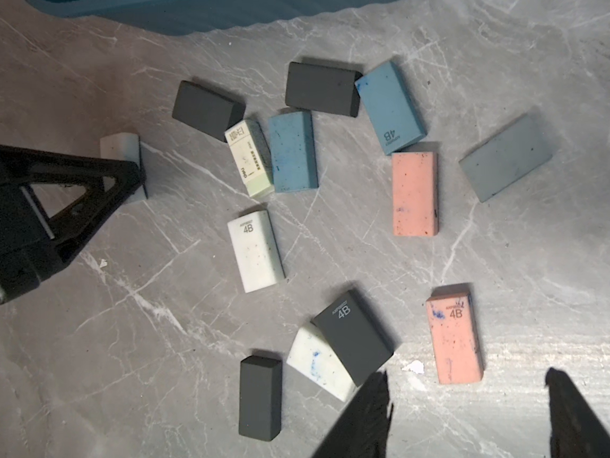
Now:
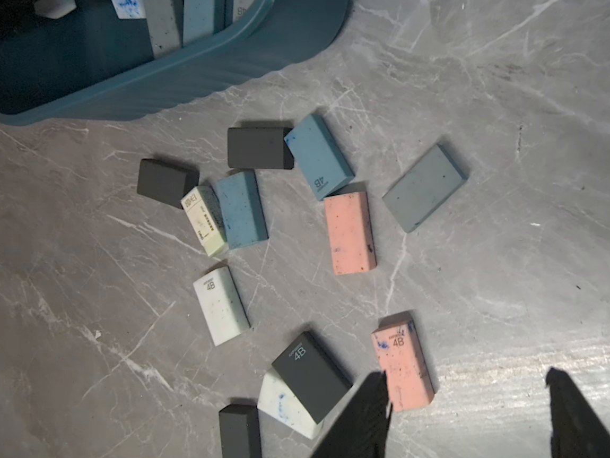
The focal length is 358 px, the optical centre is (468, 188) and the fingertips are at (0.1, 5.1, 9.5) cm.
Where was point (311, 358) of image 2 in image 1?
[355, 318]
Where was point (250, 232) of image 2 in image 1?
[301, 177]
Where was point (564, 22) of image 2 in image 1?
out of view
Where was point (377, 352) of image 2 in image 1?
[430, 321]
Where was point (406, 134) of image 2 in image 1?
[490, 99]
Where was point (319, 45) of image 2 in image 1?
out of view
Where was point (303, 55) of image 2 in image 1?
out of view
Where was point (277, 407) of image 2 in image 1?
[310, 364]
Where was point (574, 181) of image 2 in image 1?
out of view
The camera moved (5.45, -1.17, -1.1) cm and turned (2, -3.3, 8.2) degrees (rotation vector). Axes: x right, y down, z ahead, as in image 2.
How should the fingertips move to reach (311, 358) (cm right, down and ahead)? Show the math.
Match in image 1: (355, 318)
Lens distortion: small
Corrected for the turn = (355, 318) rotated by (-2, 3.3, -8.2) degrees = (396, 344)
Disparity in x = 396 - 311 = 85 px
Pixels from centre = 396 - 468 = -72 px
Depth = (focal length * move right - pixels from centre * move ahead) / disparity = (358 * 5.45 - (-72) * (-1.1)) / 85 = (1951.1 - 79.2) / 85 = 1871.9 / 85 = 22.0 cm
Right of the camera: about -9.7 cm
Down from the camera: about 9.7 cm
From the fingertips = (right, down, depth) - fingertips = (-9.7, 9.7, 22.0) - (0.1, 5.1, 9.5) = (-9.8, 4.6, 12.5) cm
If I closed now, would that point be between the fingertips? no
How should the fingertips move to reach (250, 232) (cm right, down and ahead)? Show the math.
Match in image 1: (301, 177)
Lens distortion: small
Corrected for the turn = (301, 177) rotated by (-2, 3.3, -8.2) degrees = (326, 211)
Disparity in x = 326 - 250 = 76 px
Pixels from centre = 326 - 468 = -142 px
Depth = (focal length * move right - pixels from centre * move ahead) / disparity = (358 * 5.45 - (-142) * (-1.1)) / 76 = (1951.1 - 156.2) / 76 = 1794.9 / 76 = 23.6 cm
Right of the camera: about -14.4 cm
Down from the camera: about 2.7 cm
From the fingertips = (right, down, depth) - fingertips = (-14.4, 2.7, 23.6) - (0.1, 5.1, 9.5) = (-14.5, -2.4, 14.1) cm
If I closed now, would that point be between the fingertips? no
